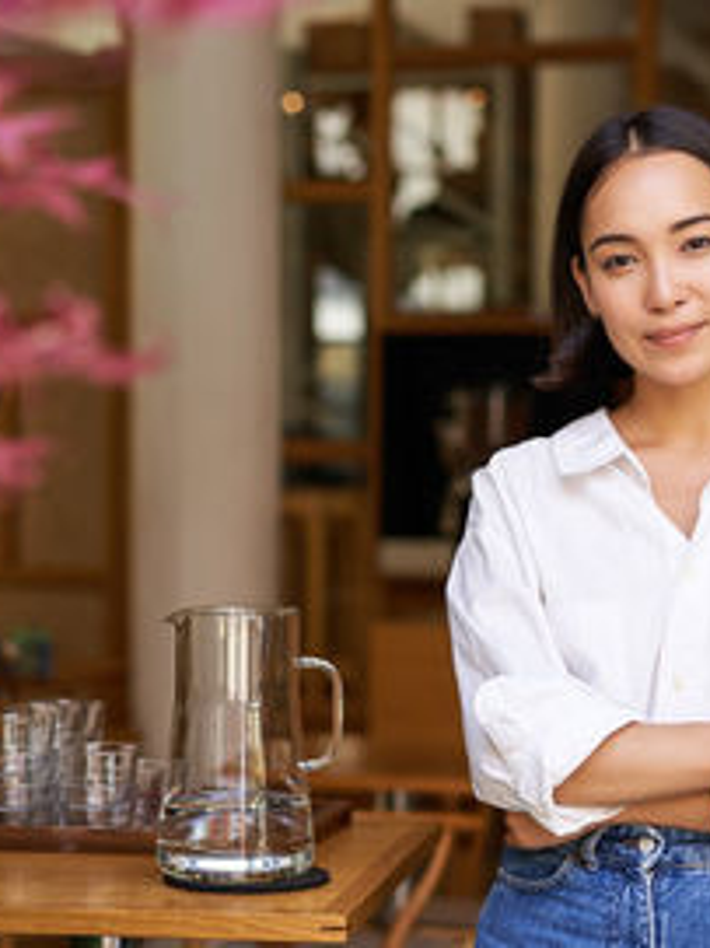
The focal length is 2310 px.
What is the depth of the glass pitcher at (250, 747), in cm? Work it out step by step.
Edge pixels: (260, 606), (242, 891)
Actual span ≈ 33.6 cm
Apparent span = sqrt((260 - 242)^2 + (891 - 606)^2) = 286 px
Depth = focal length * actual span / apparent span = 2310 * 33.6 / 286 = 271.4 cm
